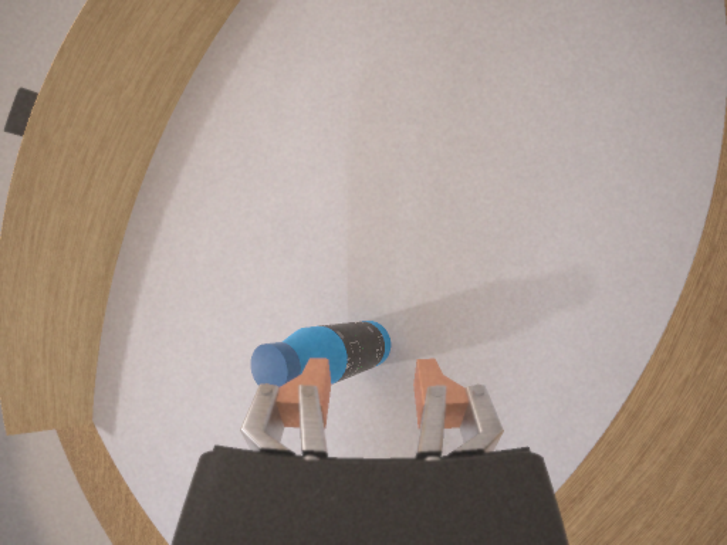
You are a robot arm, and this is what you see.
Question: Tell me which of the point at (206, 132) and the bottle at (323, 342) is more distant from the lens.
Answer: point at (206, 132)

Question: Next: the point at (656, 396) or the point at (462, 308), which is closer to the camera?
Answer: point at (462, 308)

Question: The point at (305, 54) vs the point at (506, 64), which is nearer the lens?
Answer: point at (506, 64)

Question: Range to the point at (200, 54), in centimeters?
Answer: 51.1

Question: What's the depth to the point at (607, 195), in centimeters?
Answer: 23.2

